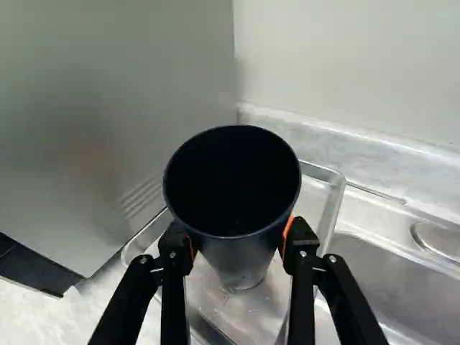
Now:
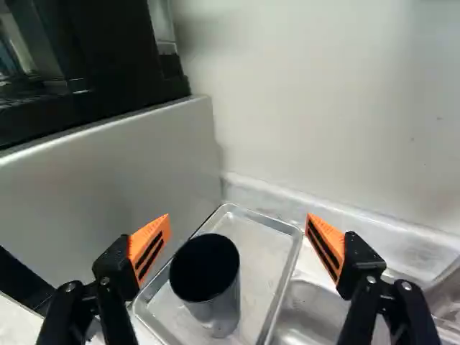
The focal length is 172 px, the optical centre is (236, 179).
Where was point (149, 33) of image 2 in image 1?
out of view
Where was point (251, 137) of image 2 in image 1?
[286, 38]
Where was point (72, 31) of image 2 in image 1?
out of view
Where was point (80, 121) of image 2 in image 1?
out of view
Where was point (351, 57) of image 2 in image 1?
out of view
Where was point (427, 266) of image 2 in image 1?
out of view
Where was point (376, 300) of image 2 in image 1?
on the gripper
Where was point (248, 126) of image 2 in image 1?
[282, 19]
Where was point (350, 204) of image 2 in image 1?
[418, 138]
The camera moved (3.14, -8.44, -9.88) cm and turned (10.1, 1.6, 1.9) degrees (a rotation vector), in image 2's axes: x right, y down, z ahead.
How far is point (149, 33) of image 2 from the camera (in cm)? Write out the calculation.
Match in image 1: out of view, so can't triangulate
Estimated depth ≈ 24.7 cm
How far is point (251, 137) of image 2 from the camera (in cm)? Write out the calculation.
Match in image 1: (286, 38)
Lens distortion: small
Corrected for the turn = (286, 38) rotated by (-10.1, -1.6, -1.9) degrees = (272, 82)
Parallax in y = 82 − 137 = -55 px
Pixels from centre = 82 − 179 = -97 px
Depth = (focal length × move down − pixels from centre × move ahead) / parallax = (172 × (-8.44) − (-97) × (-9.88)) / (-55) = (-1451.68 − 958.36) / (-55) = -2410.04 / (-55) = 43.8 cm
